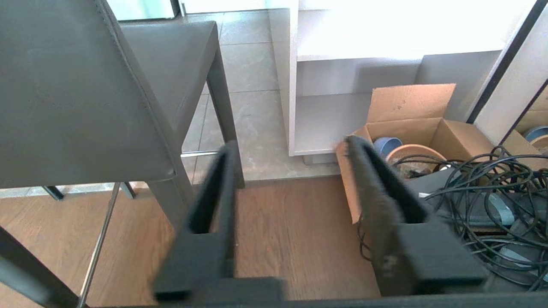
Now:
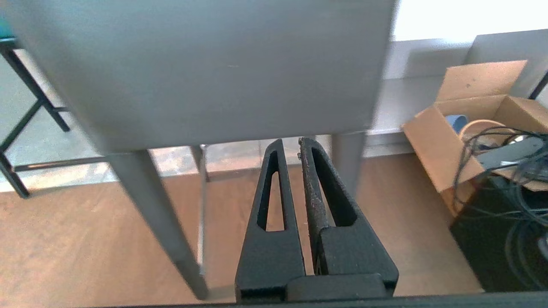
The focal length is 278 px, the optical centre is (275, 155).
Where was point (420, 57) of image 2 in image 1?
[370, 73]
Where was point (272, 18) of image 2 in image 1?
out of view
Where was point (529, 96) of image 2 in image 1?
[466, 120]
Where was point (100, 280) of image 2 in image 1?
out of view
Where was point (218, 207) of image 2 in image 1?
[137, 226]
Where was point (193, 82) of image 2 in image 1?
out of view
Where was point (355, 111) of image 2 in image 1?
[136, 160]
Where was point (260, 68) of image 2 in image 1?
out of view
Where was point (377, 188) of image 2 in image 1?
[306, 212]
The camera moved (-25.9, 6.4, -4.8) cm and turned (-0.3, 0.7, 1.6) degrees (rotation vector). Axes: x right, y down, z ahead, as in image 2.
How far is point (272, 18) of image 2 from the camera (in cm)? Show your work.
In image 1: out of view, so can't triangulate
Estimated depth ≈ 25.9 cm
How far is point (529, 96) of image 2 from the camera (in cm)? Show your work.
In image 1: (466, 120)
Lens distortion: small
With the camera's turn undone = (466, 120) rotated by (0.3, -0.7, -1.6) degrees = (460, 114)
Parallax in x = 460 - 529 = -69 px
Pixels from centre = 460 - 275 = 185 px
Depth = (focal length * move right - pixels from centre * move ahead) / parallax = (278 * (-25.9) - 185 * (-4.8)) / (-69) = (-7200.2 - (-888)) / (-69) = -6312.2 / (-69) = 91.5 cm
